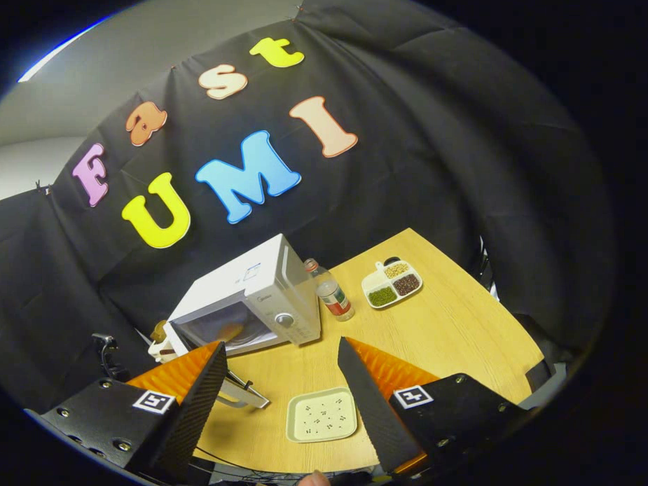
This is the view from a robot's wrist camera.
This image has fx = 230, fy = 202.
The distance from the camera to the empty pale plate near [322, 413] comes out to 32.7 centimeters.
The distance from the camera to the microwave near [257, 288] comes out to 44.5 centimeters.
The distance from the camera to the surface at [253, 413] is 37.0 centimeters.
